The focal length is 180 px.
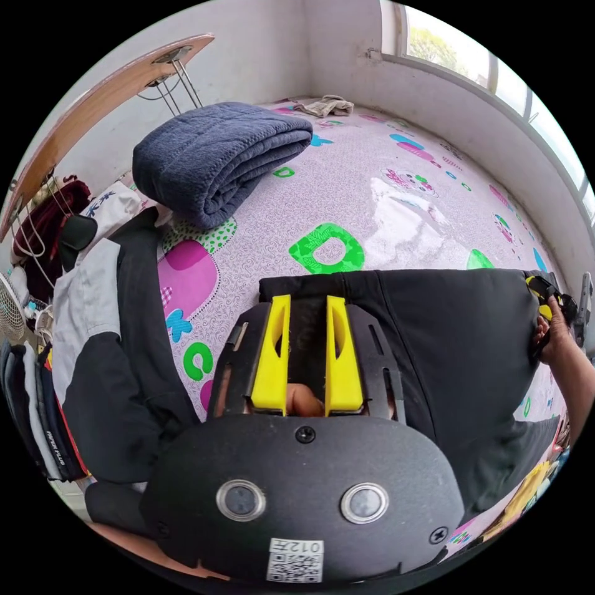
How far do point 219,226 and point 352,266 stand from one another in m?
0.22

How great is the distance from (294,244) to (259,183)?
18.3cm

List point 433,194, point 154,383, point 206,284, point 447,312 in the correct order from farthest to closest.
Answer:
point 433,194, point 206,284, point 447,312, point 154,383

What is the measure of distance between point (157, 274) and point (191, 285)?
52mm

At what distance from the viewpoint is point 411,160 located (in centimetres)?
36.7

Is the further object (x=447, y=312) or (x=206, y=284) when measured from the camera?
(x=206, y=284)

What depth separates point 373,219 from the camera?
25.9cm

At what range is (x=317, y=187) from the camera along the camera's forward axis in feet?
0.97

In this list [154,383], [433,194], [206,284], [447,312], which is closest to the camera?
[154,383]

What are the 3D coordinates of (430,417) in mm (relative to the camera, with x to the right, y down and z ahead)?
(140, 126, 125)

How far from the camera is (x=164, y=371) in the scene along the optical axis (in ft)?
0.43

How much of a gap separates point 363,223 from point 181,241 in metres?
0.31

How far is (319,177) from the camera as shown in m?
0.31

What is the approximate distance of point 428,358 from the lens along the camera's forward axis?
15.1cm

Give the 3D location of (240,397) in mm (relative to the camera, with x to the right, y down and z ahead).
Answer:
(-23, 40, 61)

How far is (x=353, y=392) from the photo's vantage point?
0.208 feet

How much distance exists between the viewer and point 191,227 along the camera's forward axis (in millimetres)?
273

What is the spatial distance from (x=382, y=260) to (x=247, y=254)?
0.630 ft

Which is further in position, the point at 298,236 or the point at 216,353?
the point at 298,236

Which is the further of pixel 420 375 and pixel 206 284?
pixel 206 284

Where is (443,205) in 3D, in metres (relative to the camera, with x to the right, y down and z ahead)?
(0.332, -0.213, 0.284)

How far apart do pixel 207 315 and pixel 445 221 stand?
0.46 meters

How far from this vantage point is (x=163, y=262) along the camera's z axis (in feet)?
0.82
